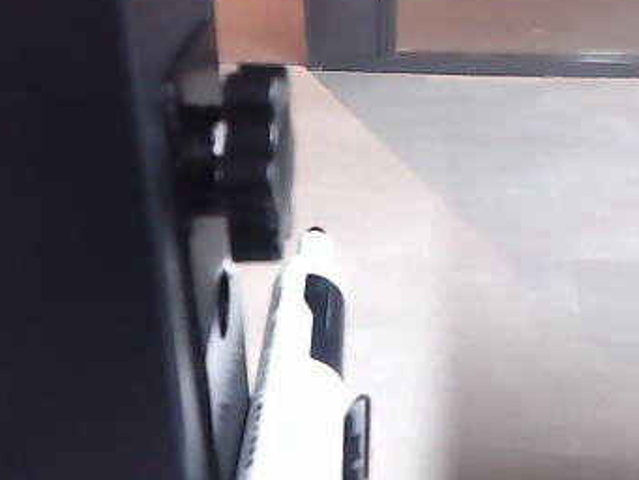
[request] Compute the depth of the spot at pixel (x=613, y=383) in camera coordinates.
a. 0.839 metres b. 1.462 metres
[reply] b. 1.462 metres
[request] Camera-to-dark frame post seen at (x=21, y=197) range?
a. 0.051 metres b. 0.090 metres
[reply] b. 0.090 metres
[request] Is it the case that the black knob seen at (x=246, y=162) is closer to the camera than the marker pen seen at (x=289, y=460)?
a. Yes b. No
[reply] a. Yes
[request] What's the distance from my viewpoint to the spot at pixel (x=57, y=62)?
a. 0.172 metres b. 0.083 metres
[reply] b. 0.083 metres
[request] Which is further off, the spot at pixel (x=57, y=383) or the spot at pixel (x=415, y=394)?
a. the spot at pixel (x=415, y=394) b. the spot at pixel (x=57, y=383)
[reply] a. the spot at pixel (x=415, y=394)
